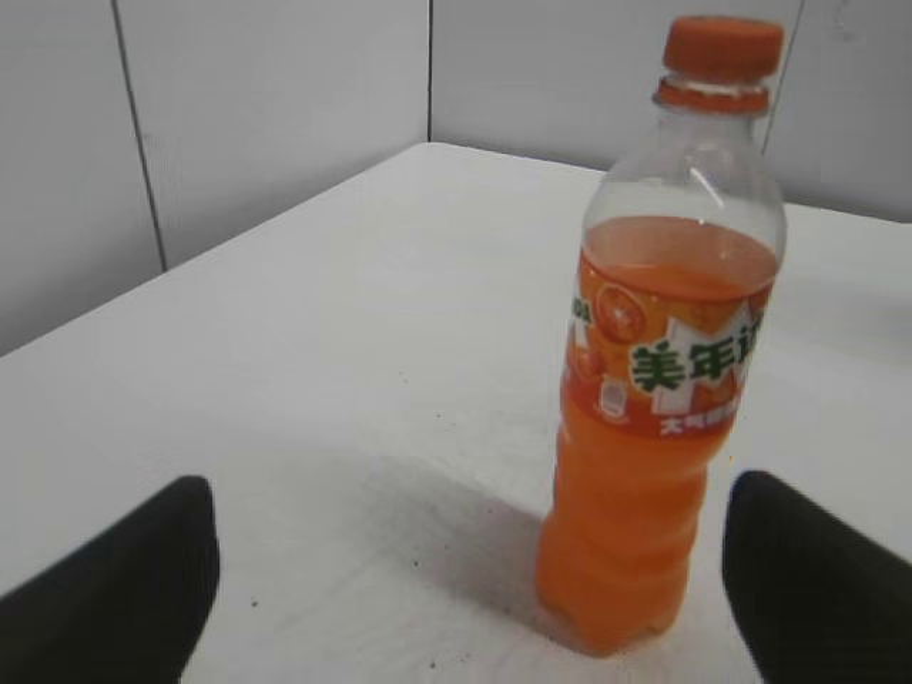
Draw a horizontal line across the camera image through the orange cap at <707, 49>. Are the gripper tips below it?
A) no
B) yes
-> B
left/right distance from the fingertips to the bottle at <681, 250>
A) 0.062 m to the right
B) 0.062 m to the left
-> A
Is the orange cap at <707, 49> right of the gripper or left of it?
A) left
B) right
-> B
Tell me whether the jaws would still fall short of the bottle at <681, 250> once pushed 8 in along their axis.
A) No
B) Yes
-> A
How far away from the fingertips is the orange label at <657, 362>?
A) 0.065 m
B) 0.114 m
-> B
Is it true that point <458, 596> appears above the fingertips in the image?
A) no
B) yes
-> A
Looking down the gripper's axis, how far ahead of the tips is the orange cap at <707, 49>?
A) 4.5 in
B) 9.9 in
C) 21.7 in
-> A
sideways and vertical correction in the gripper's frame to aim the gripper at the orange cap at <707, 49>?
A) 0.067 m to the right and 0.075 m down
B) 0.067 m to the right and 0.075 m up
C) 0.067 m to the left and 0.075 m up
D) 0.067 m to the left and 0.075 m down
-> B
